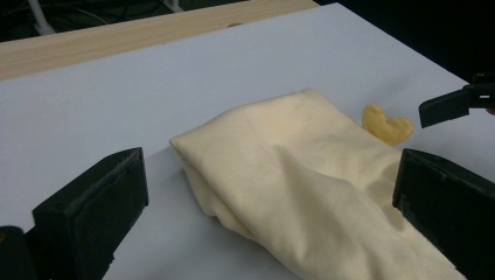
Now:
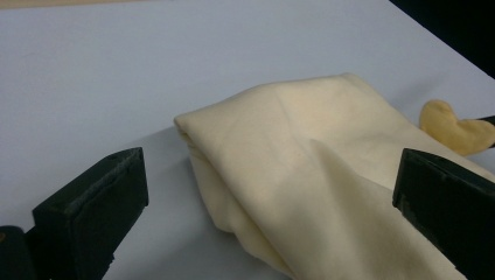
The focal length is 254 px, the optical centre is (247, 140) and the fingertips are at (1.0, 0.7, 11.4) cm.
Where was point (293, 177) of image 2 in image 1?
[256, 174]
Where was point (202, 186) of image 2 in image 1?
[193, 186]
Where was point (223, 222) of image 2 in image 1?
[209, 209]
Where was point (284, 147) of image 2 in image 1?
[250, 153]
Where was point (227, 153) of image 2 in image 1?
[205, 161]
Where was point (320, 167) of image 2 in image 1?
[279, 165]
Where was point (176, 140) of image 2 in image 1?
[173, 156]
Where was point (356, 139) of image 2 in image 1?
[310, 141]
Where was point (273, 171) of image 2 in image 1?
[241, 171]
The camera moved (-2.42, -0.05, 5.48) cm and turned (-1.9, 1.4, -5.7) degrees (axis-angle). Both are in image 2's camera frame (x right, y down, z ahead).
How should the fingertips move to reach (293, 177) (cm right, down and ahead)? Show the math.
Same point in image 1: (256, 174)
Lens distortion: small
With the camera's turn undone = (256, 174) rotated by (1.9, -1.4, 5.7) degrees = (247, 166)
Shift in x = 247 - 293 = -46 px
Pixels from centre = 247 - 247 = 0 px
Depth = (focal length * move right - pixels from centre * move ahead) / shift = (254 * (-2.42) - 0 * 5.48) / (-46) = (-614.68 - 0) / (-46) = -614.68 / (-46) = 13.4 cm
Right of the camera = (x - centre x) * depth / focal length = (293 - 247) * 13.4 / 254 = 2.4 cm
Down from the camera = (y - centre y) * depth / focal length = (177 - 140) * 13.4 / 254 = 2.0 cm
Offset = (right, down, depth) - fingertips = (2.4, 2.0, 13.4) - (1.0, 0.7, 11.4) = (1.4, 1.3, 2.0) cm
Between the fingers? no
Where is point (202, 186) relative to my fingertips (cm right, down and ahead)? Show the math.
Same point in image 1: (193, 186)
Lens distortion: small
With the camera's turn undone = (193, 186) rotated by (1.9, -1.4, 5.7) degrees = (183, 172)
Shift in x = 183 - 202 = -19 px
Pixels from centre = 183 - 247 = -64 px
Depth = (focal length * move right - pixels from centre * move ahead) / shift = (254 * (-2.42) - (-64) * 5.48) / (-19) = (-614.68 - (-350.72)) / (-19) = -263.96 / (-19) = 13.9 cm
Right of the camera = (x - centre x) * depth / focal length = (202 - 247) * 13.9 / 254 = -2.5 cm
Down from the camera = (y - centre y) * depth / focal length = (186 - 140) * 13.9 / 254 = 2.5 cm
Offset = (right, down, depth) - fingertips = (-2.5, 2.5, 13.9) - (1.0, 0.7, 11.4) = (-3.5, 1.8, 2.5) cm
Between the fingers? no
